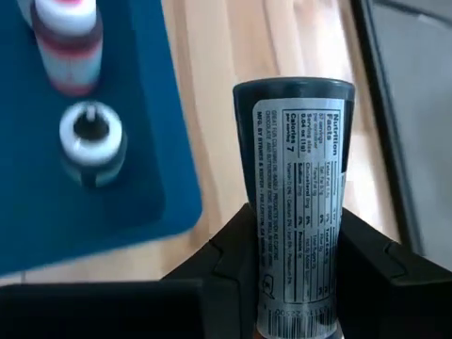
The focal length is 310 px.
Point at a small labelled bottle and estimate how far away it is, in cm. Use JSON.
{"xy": [67, 19], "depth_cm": 15.6}
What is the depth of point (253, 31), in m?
0.326
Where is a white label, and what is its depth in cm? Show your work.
Position in the image: (299, 175)
Edge pixels: (257, 217), (340, 217)
Size in the image = 340 - 257 = 83 px
True size ≈ 2.1 cm
Distance from the camera = focal length * true size / size in the image = 310 * 2.1 / 83 = 7.8 cm
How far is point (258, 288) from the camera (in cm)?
8.0
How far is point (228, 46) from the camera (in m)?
0.307
